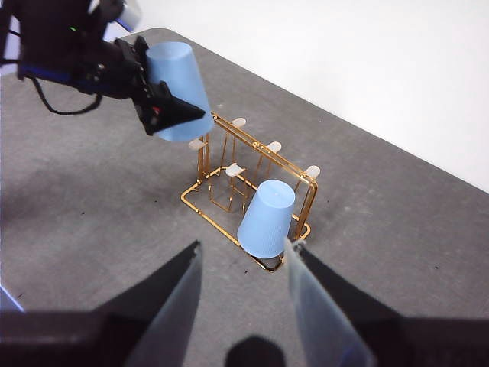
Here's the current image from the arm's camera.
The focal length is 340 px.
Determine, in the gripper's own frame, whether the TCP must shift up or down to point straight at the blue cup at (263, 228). Go down.
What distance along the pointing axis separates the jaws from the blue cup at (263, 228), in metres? 0.325 metres from the fingertips.
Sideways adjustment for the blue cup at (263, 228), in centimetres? 2.0 centimetres to the right.
